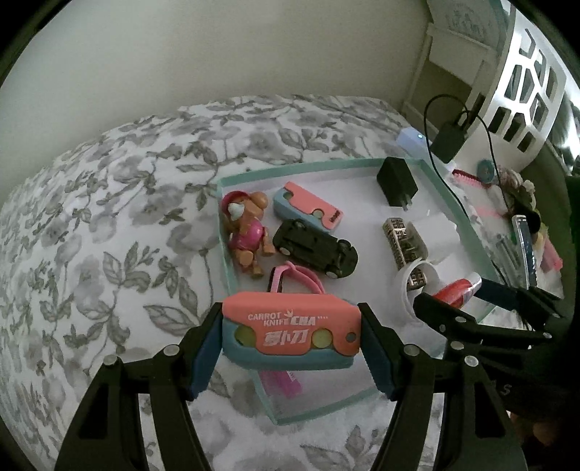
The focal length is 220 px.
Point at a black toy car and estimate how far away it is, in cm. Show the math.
Pixel: (309, 246)
Edge pixels: (277, 230), (355, 267)
Span in the image = sqrt((355 - 277)**2 + (267 - 230)**2) = 86 px
True span ~ 7.4 cm
Distance = focal length * true span / span in the image = 220 * 7.4 / 86 = 18.9 cm
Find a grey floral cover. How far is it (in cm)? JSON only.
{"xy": [109, 259], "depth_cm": 19.4}
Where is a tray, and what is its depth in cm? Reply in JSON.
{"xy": [347, 183], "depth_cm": 26.2}
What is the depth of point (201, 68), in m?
0.328
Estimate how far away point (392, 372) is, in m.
0.066
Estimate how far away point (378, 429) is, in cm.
13.5
